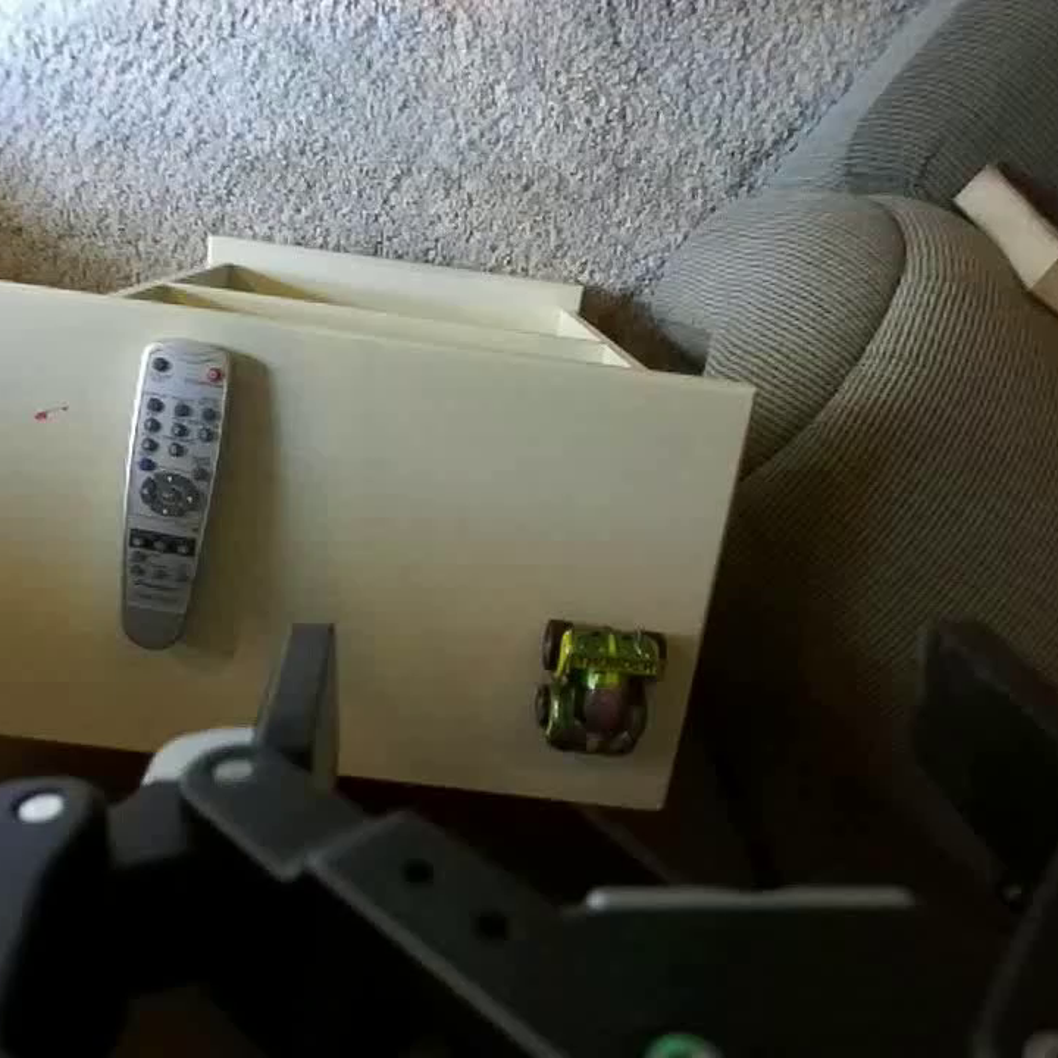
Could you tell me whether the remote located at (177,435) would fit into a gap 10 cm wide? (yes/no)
Yes.

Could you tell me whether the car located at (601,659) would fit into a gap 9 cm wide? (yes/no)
Yes.

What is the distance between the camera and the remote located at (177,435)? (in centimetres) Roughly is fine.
57 cm.

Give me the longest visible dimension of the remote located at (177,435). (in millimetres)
167 mm.

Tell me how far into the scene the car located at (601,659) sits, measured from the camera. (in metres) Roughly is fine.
0.61 m.

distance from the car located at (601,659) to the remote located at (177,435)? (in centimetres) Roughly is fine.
26 cm.

